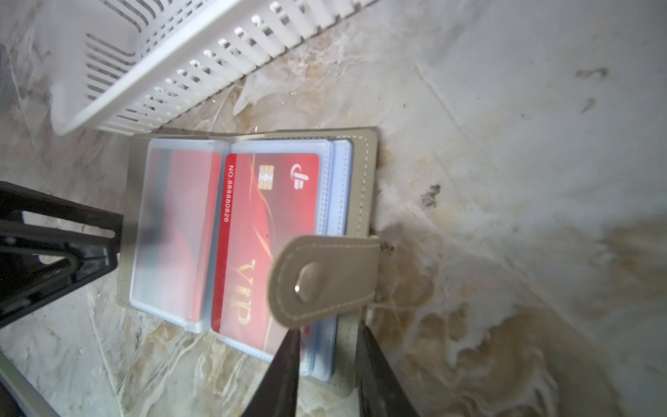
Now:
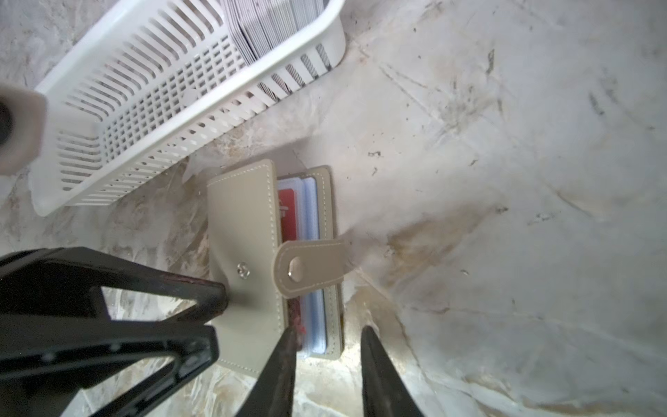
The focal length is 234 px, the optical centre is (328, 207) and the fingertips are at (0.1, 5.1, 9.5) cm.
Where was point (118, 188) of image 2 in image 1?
[150, 113]
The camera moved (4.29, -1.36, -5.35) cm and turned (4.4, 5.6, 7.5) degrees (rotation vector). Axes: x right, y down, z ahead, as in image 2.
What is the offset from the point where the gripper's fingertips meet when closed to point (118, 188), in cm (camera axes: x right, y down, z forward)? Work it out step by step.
Same point in image 1: (150, 113)
Lens distortion: small, but non-square pixels can throw off triangulation
Depth: about 18.9 cm
Right of the camera: about -17.1 cm
Down from the camera: about -1.4 cm
Offset = (right, down, depth) - fingertips = (-17.1, -1.4, 18.9) - (0.1, 5.1, 9.5) = (-17.2, -6.5, 9.4) cm
Is that point where the fingertips would close? no
